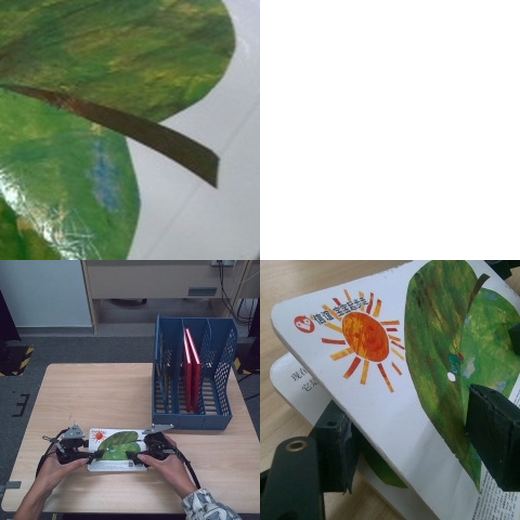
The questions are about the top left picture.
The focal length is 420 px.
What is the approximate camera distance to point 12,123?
0.282ft

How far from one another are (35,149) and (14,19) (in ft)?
0.102

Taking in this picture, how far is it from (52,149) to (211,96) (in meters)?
0.032

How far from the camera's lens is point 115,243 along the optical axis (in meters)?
0.074

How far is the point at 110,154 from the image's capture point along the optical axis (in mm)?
79

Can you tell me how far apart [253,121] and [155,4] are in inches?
1.18

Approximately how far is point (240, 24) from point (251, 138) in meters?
0.022

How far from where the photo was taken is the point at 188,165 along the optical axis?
0.075m

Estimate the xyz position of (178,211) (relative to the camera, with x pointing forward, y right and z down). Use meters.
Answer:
(0.073, 0.008, 0.014)

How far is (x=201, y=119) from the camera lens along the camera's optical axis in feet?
0.251

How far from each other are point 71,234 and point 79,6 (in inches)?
1.85

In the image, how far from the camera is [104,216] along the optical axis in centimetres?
7.5

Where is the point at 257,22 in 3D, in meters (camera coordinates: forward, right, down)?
(0.080, 0.023, -0.019)

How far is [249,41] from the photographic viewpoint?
0.079 meters

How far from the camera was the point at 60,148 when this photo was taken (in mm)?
81

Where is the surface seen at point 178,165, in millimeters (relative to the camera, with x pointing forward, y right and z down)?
(75, 8, 6)

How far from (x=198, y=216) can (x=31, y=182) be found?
0.106 ft

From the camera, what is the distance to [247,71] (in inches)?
3.04
